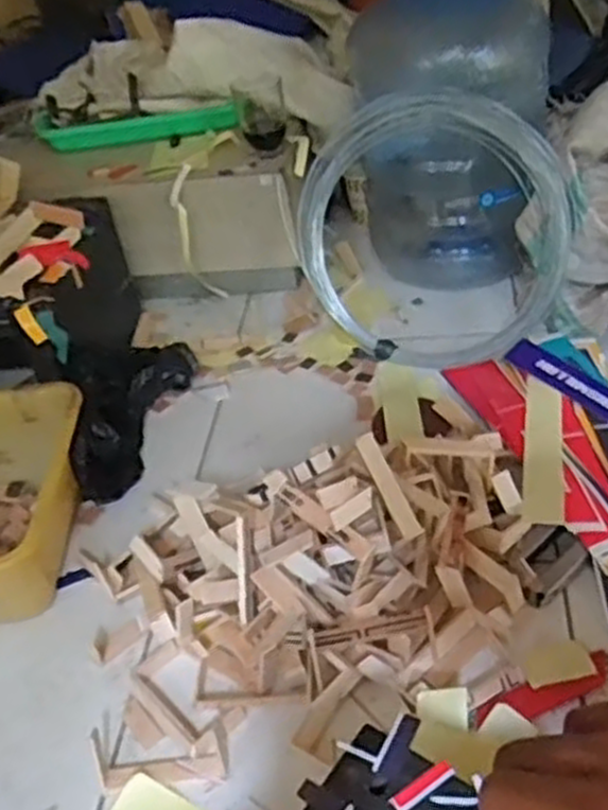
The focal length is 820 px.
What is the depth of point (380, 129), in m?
1.016
